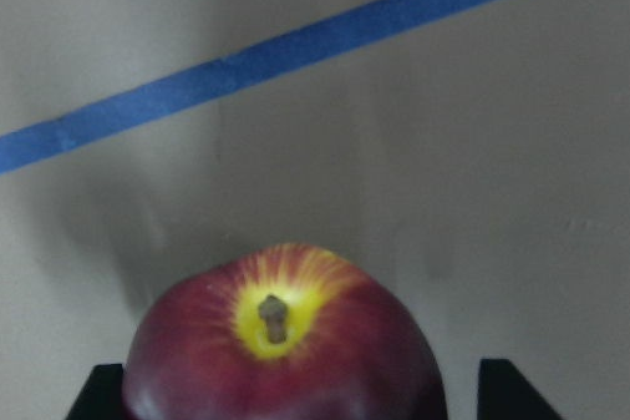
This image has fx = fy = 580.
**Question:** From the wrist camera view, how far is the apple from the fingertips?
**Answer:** ~3.8 cm

